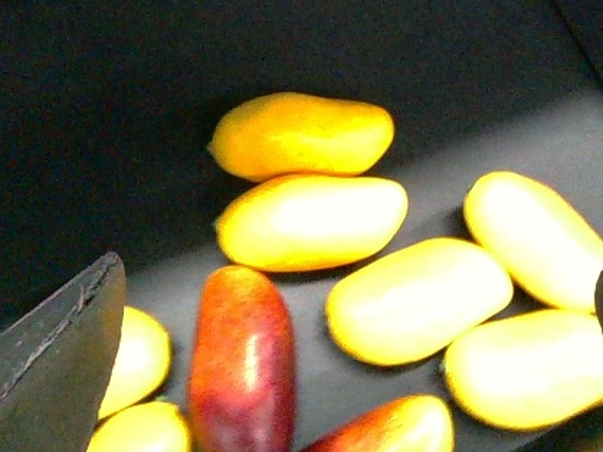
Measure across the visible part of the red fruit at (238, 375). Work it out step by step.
Real span ≈ 5.7 cm
Opposite edges: (190, 375), (294, 375)
Apparent span = 294 − 190 = 104 px
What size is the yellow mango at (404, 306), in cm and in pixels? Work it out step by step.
Real span ≈ 10.9 cm
Opposite edges: (335, 341), (496, 261)
Apparent span = √((496 − 335)² + (341 − 261)²) = 180 px
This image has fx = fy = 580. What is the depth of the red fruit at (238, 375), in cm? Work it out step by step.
Distance = focal length × real span ÷ apparent span = 580 × 5.7 ÷ 104 = 31.8 cm
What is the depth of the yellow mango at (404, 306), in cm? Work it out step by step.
Distance = focal length × real span ÷ apparent span = 580 × 10.9 ÷ 180 = 35.1 cm
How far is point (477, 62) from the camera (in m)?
0.47
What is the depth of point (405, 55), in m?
0.47
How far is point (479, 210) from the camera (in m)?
0.37
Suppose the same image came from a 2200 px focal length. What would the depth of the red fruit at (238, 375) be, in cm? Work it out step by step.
Distance = focal length × real span ÷ apparent span = 2200 × 5.7 ÷ 104 = 120.6 cm
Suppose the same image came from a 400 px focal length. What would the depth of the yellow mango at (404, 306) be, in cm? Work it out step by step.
Distance = focal length × real span ÷ apparent span = 400 × 10.9 ÷ 180 = 24.2 cm
